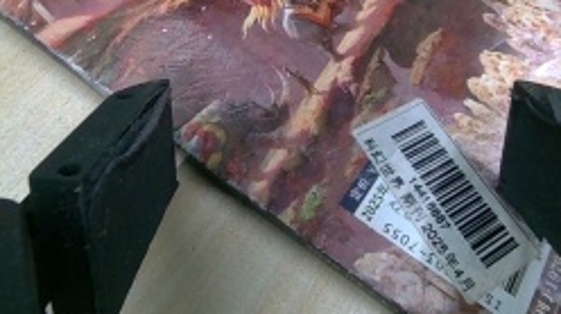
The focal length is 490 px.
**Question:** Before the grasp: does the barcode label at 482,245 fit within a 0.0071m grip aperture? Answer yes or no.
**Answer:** no

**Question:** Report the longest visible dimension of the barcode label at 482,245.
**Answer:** close to 0.039m

